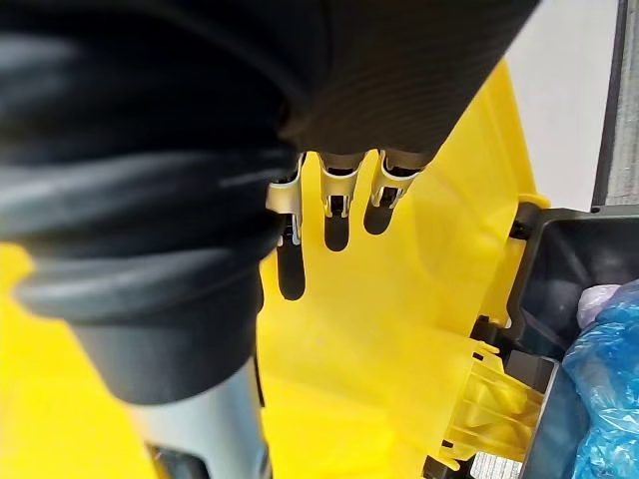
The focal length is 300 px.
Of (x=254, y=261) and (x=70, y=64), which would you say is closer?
(x=70, y=64)

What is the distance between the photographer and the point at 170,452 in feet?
0.205

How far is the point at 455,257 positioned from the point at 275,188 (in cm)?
22.7

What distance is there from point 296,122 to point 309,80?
1.0cm

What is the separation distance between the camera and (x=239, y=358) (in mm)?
65

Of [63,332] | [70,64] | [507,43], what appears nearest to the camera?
[70,64]

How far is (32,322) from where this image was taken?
0.463 feet

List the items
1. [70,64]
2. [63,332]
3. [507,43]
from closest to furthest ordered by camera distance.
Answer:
[70,64]
[507,43]
[63,332]

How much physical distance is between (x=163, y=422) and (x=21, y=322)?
0.129 m

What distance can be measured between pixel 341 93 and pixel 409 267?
0.221m

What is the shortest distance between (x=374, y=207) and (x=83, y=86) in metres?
0.127

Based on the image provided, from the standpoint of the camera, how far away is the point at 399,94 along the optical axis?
65mm

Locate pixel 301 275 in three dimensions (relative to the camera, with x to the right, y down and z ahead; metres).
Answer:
(-0.006, 0.015, 0.184)

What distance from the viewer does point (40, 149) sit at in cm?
4.2

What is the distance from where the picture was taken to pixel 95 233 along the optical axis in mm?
47

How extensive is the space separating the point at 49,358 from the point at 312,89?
174 mm

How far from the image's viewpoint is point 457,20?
0.048 m

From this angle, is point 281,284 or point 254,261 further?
point 281,284

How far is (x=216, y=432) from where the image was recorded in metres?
0.064

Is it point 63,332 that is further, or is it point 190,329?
point 63,332

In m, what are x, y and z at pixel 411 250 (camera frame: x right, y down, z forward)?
(0.086, -0.001, 0.260)

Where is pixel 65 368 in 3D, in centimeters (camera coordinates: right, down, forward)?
(-12.1, 5.8, 15.0)

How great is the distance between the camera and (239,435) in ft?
0.224
